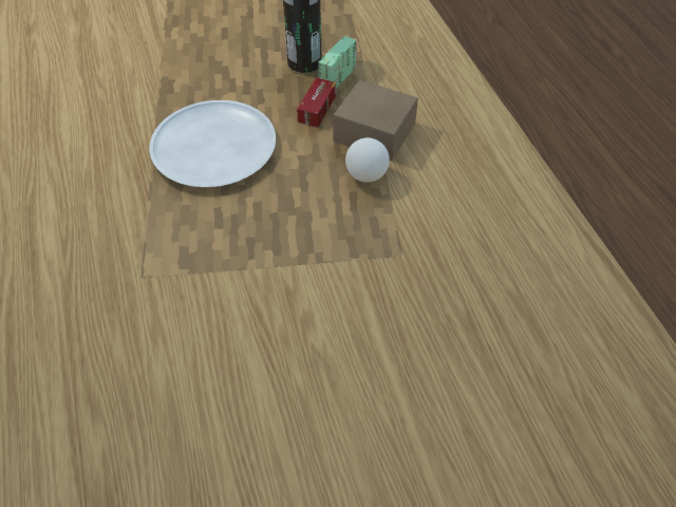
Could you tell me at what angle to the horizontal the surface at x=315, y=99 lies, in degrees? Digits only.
0
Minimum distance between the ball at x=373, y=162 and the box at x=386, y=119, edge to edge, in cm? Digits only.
1.1
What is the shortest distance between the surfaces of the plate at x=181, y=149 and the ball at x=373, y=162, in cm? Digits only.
10.2
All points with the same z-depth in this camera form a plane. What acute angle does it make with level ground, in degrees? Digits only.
38
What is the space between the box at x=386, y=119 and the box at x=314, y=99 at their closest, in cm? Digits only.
3.2
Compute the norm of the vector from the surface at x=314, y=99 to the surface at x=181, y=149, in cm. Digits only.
19.8
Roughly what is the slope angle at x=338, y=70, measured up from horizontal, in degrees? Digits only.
90
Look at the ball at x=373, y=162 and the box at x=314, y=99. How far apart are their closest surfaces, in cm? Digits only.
8.7
